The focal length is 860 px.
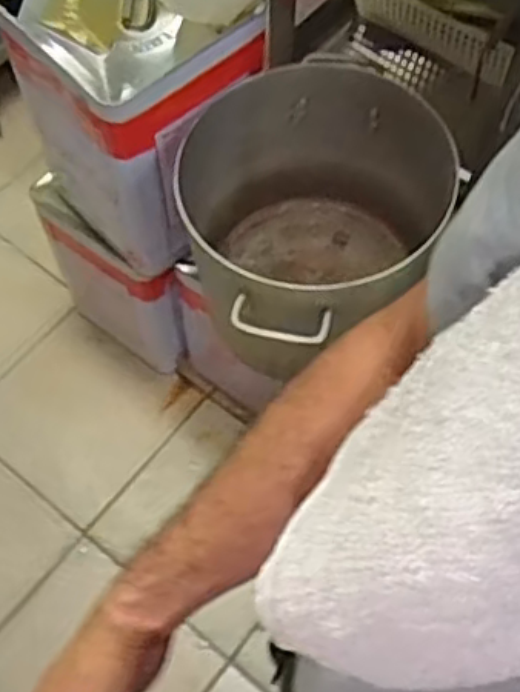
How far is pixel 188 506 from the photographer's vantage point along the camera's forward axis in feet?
1.52

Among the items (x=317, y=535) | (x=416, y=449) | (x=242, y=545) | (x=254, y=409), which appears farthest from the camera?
(x=254, y=409)

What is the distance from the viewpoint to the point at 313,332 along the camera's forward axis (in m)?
0.89

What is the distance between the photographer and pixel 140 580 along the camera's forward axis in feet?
1.52

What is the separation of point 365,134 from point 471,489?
95.4 centimetres

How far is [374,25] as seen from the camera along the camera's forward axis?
1.17 meters

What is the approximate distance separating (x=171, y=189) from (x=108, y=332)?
0.54m

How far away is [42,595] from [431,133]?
2.950 feet

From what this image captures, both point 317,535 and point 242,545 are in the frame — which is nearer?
point 317,535

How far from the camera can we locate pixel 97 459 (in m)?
1.47

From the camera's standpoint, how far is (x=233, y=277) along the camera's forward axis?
36.01 inches

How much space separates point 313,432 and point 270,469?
0.03 meters

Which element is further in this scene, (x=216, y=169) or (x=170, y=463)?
(x=170, y=463)

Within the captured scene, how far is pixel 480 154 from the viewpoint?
1.02m

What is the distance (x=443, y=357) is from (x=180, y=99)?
76.8cm

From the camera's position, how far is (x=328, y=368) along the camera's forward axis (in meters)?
0.42

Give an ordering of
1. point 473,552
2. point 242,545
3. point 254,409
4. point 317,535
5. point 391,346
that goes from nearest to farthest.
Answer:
point 473,552 → point 317,535 → point 391,346 → point 242,545 → point 254,409

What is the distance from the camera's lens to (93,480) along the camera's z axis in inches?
57.05

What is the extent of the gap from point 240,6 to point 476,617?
2.836 ft

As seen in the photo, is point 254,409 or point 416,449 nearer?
point 416,449

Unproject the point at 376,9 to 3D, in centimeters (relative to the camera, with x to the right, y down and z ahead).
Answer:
(15.9, -45.8, 113.5)

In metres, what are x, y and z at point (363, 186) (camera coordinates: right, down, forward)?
(0.144, -0.220, 1.164)

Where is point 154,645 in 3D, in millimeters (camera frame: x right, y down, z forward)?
(-56, 161, 482)
